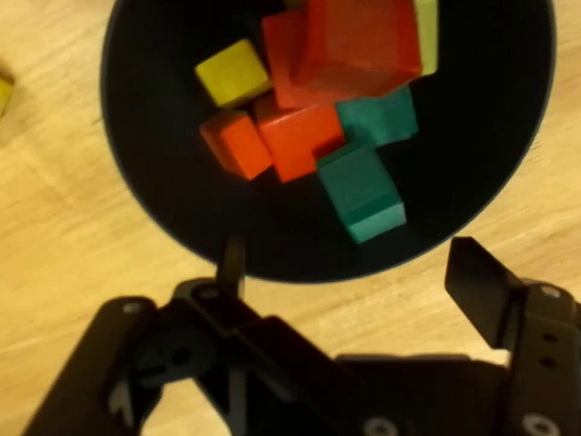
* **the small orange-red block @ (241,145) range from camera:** 8.0in
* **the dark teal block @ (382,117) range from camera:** 8.3in
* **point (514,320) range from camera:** 4.8in
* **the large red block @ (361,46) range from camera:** 6.0in
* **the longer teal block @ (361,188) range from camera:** 8.1in
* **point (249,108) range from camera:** 8.6in
